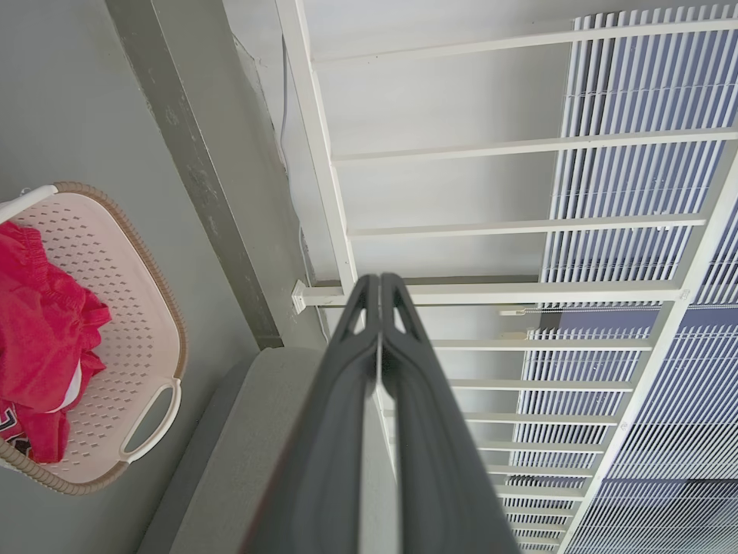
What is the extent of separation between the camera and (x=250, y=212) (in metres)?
0.819

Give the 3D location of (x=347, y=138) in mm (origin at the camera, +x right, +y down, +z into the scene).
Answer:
(-59, -385, 1017)

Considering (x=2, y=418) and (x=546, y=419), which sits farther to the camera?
(x=546, y=419)

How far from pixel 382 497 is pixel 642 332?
878 mm

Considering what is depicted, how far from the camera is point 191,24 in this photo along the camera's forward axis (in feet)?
2.029

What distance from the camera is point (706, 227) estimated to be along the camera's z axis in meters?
0.778

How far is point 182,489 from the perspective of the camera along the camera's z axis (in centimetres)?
57.9

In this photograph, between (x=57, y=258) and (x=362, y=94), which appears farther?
(x=362, y=94)

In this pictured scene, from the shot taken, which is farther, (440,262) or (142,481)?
(440,262)

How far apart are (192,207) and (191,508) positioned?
1.725 ft

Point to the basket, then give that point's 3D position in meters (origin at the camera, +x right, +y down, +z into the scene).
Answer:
[131, 308], at (-0.312, 0.041, 0.482)

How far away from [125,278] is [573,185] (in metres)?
0.862

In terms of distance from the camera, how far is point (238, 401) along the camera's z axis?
2.232 ft

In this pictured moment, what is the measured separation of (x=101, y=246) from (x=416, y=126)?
79.4 cm

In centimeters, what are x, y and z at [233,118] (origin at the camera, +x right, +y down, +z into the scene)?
(-28.3, -33.1, 75.9)

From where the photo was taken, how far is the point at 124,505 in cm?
55.1

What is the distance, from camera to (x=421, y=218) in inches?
44.56

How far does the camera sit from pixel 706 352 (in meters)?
1.118
